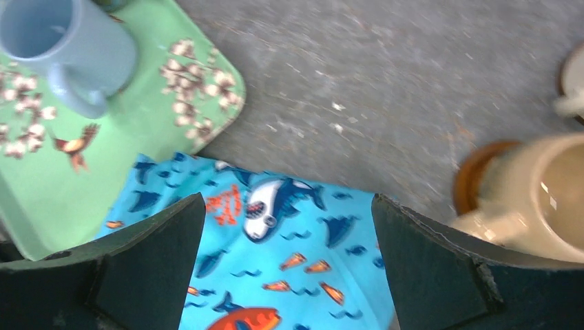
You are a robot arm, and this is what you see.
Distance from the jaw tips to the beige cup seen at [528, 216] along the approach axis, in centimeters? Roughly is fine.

around 2 centimeters

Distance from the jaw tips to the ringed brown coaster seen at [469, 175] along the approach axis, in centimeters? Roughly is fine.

around 10 centimeters

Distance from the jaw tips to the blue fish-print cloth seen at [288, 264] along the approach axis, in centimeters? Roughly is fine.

around 2 centimeters

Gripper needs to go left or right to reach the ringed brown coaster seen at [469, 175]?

right

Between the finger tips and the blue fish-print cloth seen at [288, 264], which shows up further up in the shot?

the finger tips

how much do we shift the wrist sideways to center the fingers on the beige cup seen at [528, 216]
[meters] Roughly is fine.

0.17 meters right

